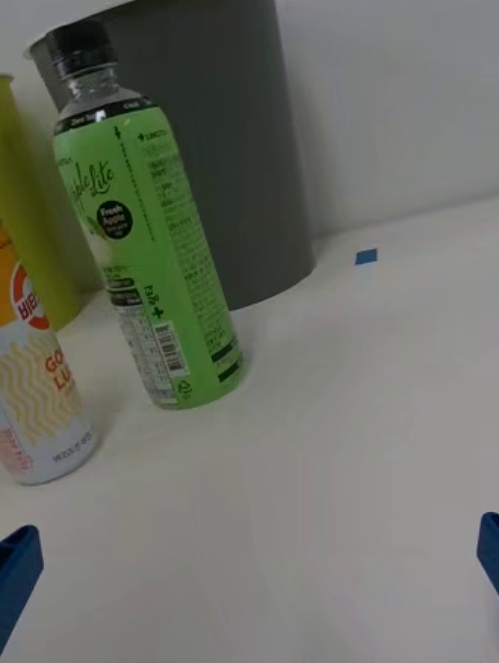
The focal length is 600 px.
Comparing the gray bin at (226, 124) and the can at (6, 349), the smaller distance from the camera belongs to the can.
From the viewpoint of this photo, point (148, 181) is 12 inches away.
In the depth comparison of point (61, 561) and point (393, 177), the closer one is point (61, 561).
Comparing point (3, 456) and point (41, 255), the smaller distance from the camera belongs to point (3, 456).
The straight-line distance between the can at (6, 349) and the gray bin at (226, 124) is 10 inches.
From where the picture was taken, point (368, 417) is about 11 inches away.
Seen from the camera, point (212, 92) lies at a depth of 17 inches.
